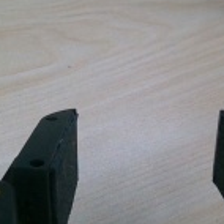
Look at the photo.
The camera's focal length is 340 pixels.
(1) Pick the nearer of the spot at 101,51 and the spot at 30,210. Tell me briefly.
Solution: The spot at 30,210 is in front.
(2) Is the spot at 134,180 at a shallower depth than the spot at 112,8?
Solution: Yes.
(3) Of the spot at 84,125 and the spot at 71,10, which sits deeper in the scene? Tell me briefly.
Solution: The spot at 71,10 is farther.
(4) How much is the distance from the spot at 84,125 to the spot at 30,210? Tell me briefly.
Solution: Approximately 83 millimetres.
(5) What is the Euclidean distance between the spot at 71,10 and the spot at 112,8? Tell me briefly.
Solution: I get 24 millimetres.
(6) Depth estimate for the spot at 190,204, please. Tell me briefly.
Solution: That's 141 millimetres.
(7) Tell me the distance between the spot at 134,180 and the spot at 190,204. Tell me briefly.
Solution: The distance is about 25 millimetres.
